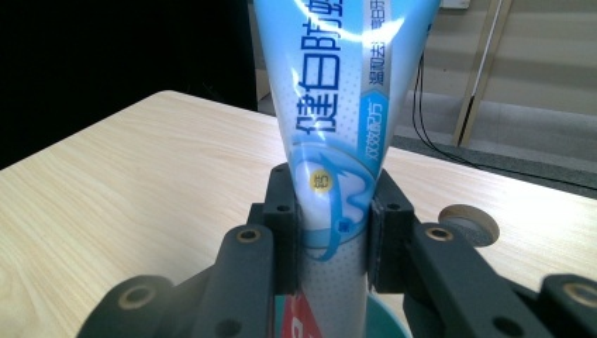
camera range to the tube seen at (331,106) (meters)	0.079
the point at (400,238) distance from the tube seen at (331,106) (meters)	0.038
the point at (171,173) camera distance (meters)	0.378
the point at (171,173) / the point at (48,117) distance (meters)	0.789
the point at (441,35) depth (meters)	1.186
